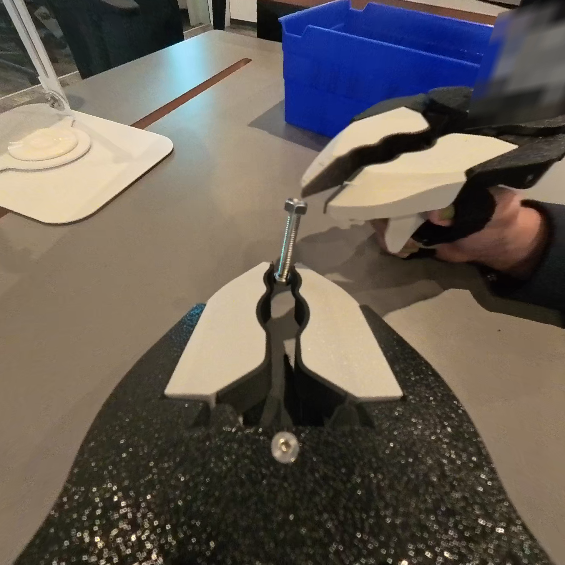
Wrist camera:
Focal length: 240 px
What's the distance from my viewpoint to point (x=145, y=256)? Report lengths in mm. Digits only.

199

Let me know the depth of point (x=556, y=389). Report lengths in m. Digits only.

0.162

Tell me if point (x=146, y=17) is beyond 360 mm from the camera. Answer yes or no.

yes

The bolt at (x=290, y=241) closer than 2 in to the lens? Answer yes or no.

no

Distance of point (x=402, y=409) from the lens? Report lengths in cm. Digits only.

6.1

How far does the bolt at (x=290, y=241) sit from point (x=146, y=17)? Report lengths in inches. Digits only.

49.9

